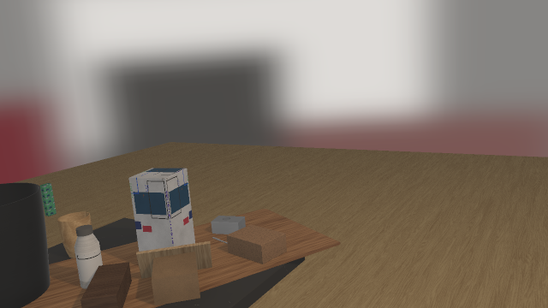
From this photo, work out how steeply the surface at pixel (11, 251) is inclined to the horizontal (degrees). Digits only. 86
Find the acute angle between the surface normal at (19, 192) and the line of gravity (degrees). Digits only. 88
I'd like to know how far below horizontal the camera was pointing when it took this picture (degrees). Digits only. 11
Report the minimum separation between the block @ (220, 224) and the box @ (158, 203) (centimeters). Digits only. 12.0
